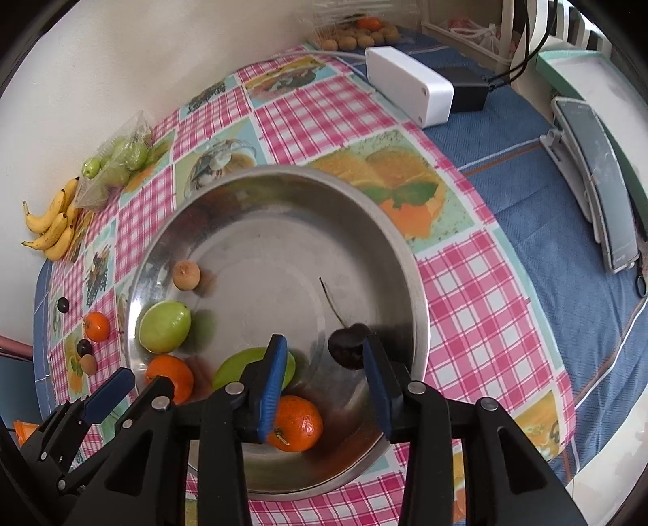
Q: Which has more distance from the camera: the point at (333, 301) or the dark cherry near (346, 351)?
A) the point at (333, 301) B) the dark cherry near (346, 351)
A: A
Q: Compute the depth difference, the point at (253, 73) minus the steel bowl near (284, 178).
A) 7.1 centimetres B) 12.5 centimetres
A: B
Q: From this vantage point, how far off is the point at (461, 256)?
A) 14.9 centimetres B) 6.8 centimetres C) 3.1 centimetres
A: A
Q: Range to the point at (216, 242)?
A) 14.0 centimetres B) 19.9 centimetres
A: B
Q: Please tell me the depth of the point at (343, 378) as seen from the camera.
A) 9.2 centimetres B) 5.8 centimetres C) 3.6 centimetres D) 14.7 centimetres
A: D
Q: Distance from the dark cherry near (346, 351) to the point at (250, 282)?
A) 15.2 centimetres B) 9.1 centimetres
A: B
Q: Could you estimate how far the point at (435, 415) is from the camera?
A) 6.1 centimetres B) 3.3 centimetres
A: A
